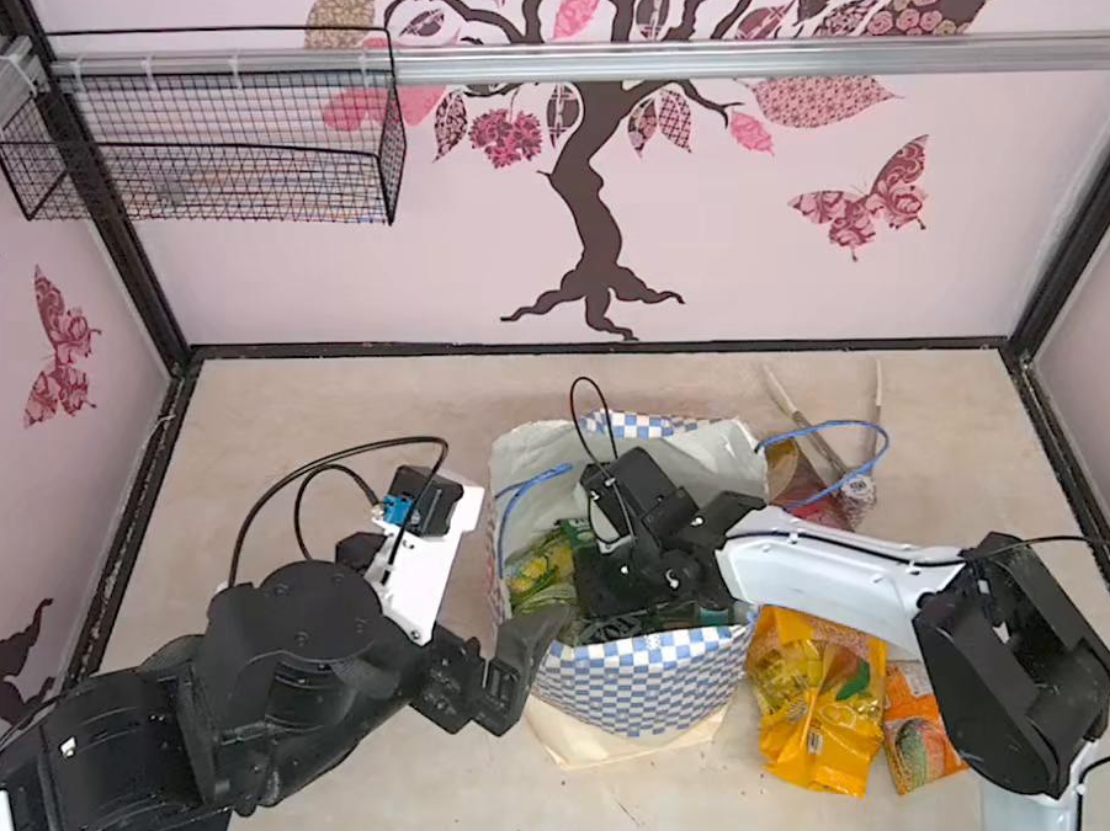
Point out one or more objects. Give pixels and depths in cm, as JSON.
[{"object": "black wire mesh basket", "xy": [227, 117], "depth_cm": 95.7}]
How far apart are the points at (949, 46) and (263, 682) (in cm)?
92.8
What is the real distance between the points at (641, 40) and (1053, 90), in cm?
47.7
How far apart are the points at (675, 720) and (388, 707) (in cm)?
40.4
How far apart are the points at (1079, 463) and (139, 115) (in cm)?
120.7
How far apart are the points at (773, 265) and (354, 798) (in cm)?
82.6
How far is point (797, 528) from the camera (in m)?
0.647
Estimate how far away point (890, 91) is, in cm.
100.5
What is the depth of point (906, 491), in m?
1.082
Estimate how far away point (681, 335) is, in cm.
124.8
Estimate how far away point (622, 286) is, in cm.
121.3
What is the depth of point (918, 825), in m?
0.846
